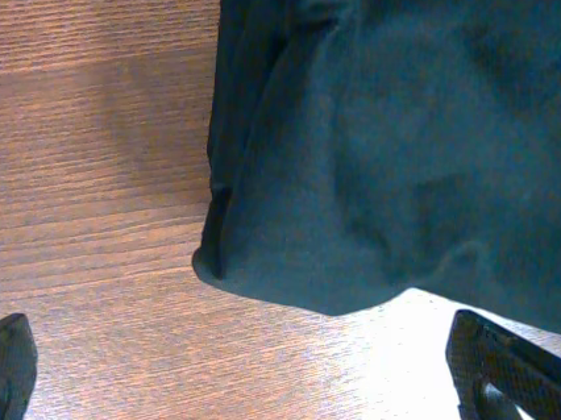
Give the distance from the end effector fingertips to the dark fabric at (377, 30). In cm, please. -> 14.6 centimetres
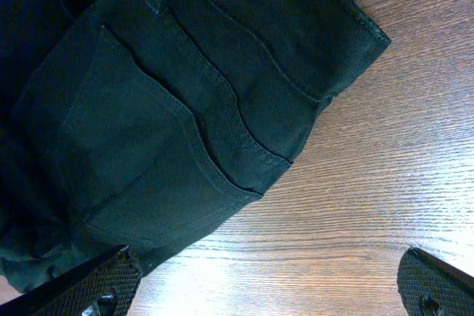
Give the distance from the end effector fingertips to the dark garment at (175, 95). In cm, please. -> 13.8 centimetres
